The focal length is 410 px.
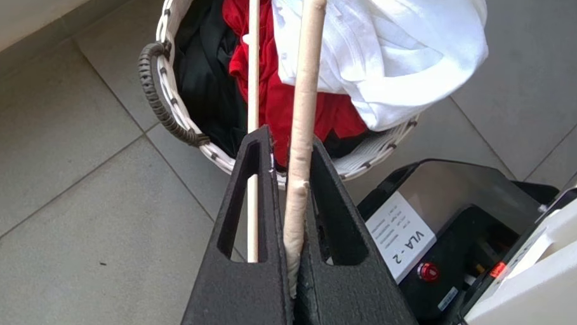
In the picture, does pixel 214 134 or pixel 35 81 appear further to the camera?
pixel 35 81

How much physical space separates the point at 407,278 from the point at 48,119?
0.659 meters

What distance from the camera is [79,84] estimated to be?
0.735m

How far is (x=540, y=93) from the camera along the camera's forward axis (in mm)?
1083

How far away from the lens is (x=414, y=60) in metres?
0.467

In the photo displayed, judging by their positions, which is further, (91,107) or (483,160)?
(483,160)

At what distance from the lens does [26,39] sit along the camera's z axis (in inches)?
25.67

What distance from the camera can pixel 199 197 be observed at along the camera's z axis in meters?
0.786

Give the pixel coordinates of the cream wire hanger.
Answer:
[303,113]

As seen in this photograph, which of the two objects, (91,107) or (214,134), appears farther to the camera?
(91,107)

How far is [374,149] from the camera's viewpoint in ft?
1.802

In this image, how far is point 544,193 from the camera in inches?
29.36

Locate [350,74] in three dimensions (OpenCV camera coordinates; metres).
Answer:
(0.064, -0.094, 0.454)

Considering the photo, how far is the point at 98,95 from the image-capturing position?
29.33 inches

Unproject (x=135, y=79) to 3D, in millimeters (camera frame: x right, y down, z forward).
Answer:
(-297, -160, 772)

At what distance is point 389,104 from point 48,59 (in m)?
0.626

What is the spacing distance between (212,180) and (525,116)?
30.53 inches

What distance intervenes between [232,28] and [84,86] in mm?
380
